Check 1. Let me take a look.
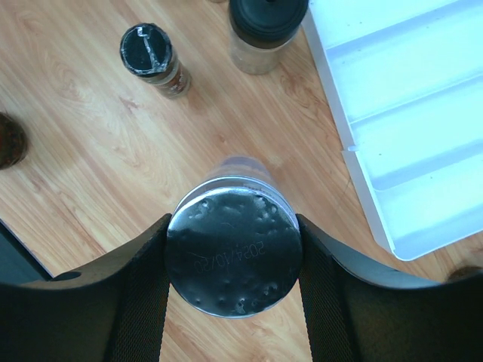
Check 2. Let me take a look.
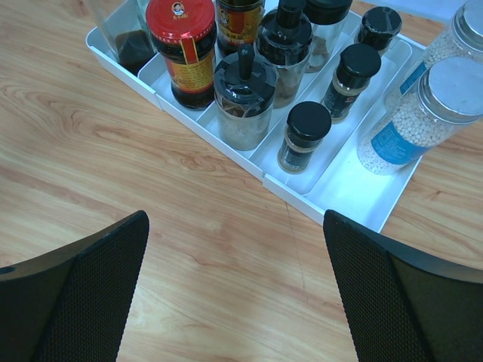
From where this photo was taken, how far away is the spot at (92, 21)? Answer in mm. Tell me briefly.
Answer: Maybe 447 millimeters.
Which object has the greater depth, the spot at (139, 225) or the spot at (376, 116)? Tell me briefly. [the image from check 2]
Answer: The spot at (376, 116) is farther.
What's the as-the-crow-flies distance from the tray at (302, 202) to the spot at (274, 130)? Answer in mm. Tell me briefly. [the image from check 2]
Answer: roughly 101 millimeters
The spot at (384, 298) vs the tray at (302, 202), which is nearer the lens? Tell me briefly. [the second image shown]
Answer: The closer one is the spot at (384, 298).
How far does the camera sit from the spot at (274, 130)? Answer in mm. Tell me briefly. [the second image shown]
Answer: Somewhere near 367 millimeters.
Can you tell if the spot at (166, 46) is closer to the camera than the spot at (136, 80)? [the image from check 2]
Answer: yep
